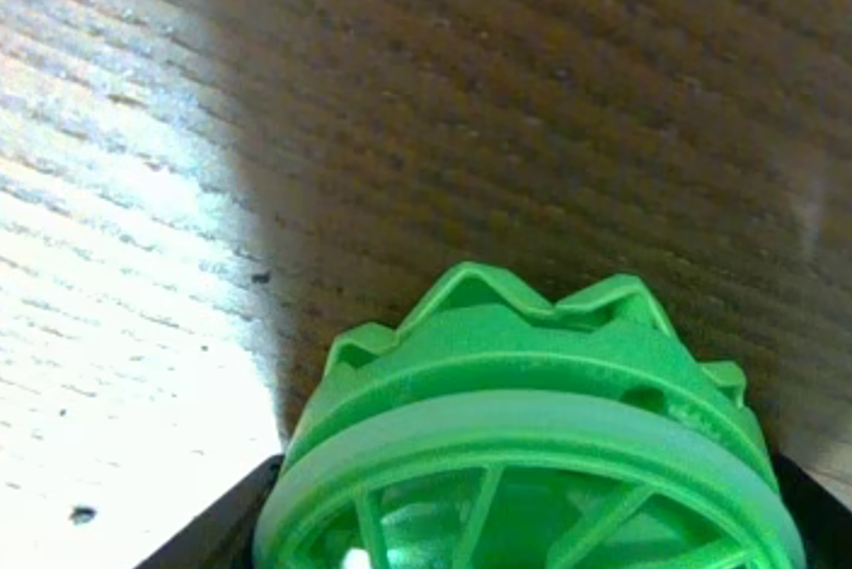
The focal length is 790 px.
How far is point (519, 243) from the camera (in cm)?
7.9
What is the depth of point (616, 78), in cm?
7.0
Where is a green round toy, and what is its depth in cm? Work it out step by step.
Position in the image: (526, 507)
Endpoints: (286, 460), (768, 460)
Size in the image = 768 − 286 = 482 px
True size ≈ 4.7 cm
Distance from the camera = focal length × true size / size in the image = 790 × 4.7 / 482 = 7.7 cm
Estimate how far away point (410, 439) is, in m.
0.069
